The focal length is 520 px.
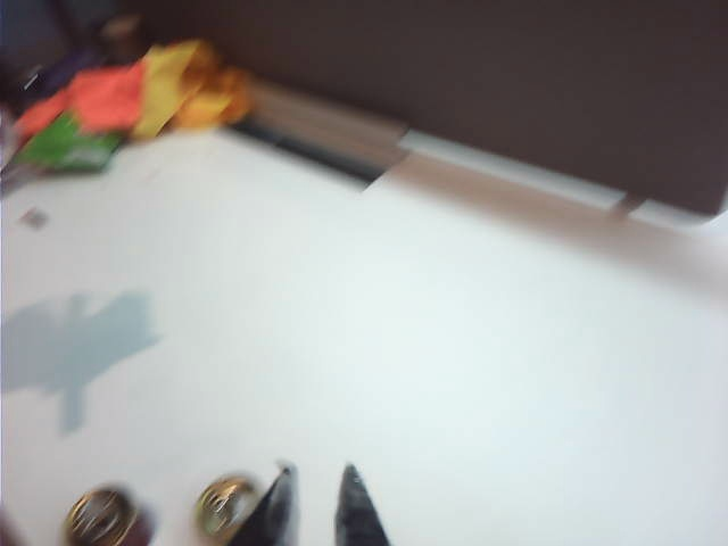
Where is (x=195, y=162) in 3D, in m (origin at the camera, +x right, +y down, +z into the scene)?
(-0.290, -0.181, 0.859)

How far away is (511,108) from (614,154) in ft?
0.451

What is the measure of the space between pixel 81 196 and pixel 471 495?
28.28 inches

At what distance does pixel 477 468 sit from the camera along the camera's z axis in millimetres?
435

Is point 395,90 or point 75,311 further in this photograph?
point 395,90

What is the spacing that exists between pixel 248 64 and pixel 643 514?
2.913 feet

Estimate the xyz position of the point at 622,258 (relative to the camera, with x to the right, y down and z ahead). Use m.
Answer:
(0.297, -0.015, 0.611)

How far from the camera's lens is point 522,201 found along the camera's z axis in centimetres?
70.9

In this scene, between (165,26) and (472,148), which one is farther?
(165,26)

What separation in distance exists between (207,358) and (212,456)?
115mm

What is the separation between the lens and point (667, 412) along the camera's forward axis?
18.03 inches

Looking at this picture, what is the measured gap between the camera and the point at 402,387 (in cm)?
50.0

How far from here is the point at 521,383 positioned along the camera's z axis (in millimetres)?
492

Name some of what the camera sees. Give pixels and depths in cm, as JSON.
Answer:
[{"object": "gold-lidded can", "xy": [224, 505], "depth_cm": 39.6}]

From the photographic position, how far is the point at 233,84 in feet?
3.169

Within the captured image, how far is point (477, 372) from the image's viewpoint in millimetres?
507

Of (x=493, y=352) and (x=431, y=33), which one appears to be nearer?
(x=493, y=352)

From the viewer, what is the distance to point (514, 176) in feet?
2.480
